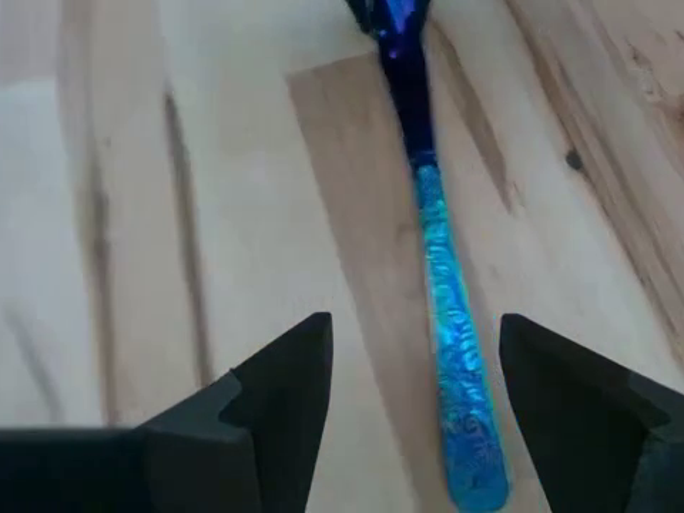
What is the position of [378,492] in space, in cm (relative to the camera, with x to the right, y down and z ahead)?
(1.1, 7.2, 14.1)

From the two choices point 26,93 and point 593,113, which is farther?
point 26,93

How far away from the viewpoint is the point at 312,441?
0.09 metres

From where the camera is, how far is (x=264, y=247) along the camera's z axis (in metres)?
0.17

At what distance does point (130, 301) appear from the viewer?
0.16 m

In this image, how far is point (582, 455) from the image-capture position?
0.233 feet

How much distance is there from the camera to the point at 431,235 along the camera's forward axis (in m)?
0.16

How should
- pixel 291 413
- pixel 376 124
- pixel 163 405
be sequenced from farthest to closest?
pixel 376 124, pixel 163 405, pixel 291 413

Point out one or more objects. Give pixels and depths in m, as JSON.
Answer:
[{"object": "blue utensil handle", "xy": [453, 358], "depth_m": 0.144}]

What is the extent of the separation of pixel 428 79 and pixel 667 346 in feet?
0.42

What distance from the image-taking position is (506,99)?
17.4 centimetres

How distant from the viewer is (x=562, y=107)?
171mm

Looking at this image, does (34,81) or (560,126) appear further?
(34,81)

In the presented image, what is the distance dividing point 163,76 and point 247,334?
0.360 feet

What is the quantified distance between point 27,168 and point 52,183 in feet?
0.04

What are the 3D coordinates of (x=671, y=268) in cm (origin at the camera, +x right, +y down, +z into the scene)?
(11.4, 0.4, 15.1)

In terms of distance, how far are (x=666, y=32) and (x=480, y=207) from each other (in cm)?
11.1

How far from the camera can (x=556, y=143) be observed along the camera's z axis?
0.548ft
